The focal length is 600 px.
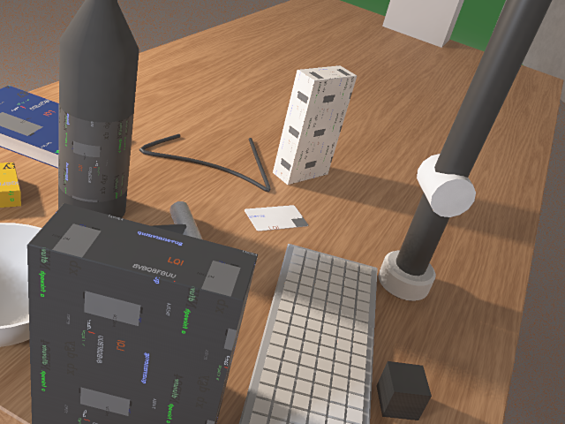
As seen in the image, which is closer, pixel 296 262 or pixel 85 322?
pixel 85 322

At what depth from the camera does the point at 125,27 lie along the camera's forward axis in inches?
27.07

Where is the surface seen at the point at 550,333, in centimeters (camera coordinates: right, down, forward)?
(91.1, 41.3, 200.9)

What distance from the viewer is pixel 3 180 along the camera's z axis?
797 mm

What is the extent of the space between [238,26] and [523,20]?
1.103 meters

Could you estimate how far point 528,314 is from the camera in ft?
6.798

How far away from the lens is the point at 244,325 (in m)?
0.708

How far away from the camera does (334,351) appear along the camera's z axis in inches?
26.96

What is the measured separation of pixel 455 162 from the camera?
70.5cm

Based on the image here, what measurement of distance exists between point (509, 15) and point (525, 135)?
86.9 cm

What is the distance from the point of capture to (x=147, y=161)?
37.78 inches

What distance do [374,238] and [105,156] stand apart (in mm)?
414

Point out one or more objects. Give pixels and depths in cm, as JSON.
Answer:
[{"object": "box", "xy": [131, 321], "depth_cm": 46.1}, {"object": "card", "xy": [275, 217], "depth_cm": 90.4}, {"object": "book", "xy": [13, 123], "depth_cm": 92.0}]

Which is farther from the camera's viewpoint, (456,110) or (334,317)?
(456,110)

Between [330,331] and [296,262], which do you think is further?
[296,262]

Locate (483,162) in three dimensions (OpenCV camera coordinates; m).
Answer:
(0.419, -0.104, 1.236)

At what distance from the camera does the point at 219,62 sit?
1.370 metres

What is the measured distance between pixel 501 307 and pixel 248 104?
0.641m
